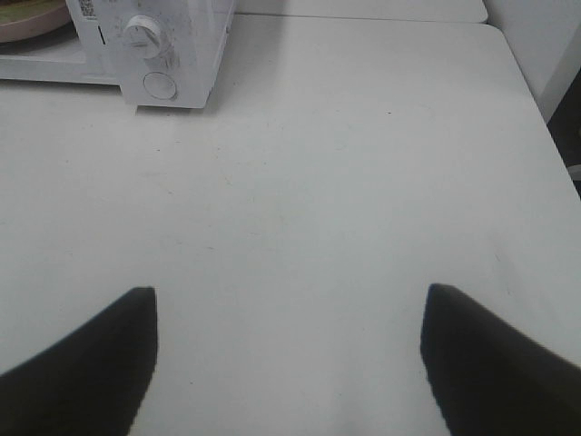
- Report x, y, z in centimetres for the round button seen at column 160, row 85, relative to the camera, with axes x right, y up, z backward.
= (-14.3, 12.6, -50.1)
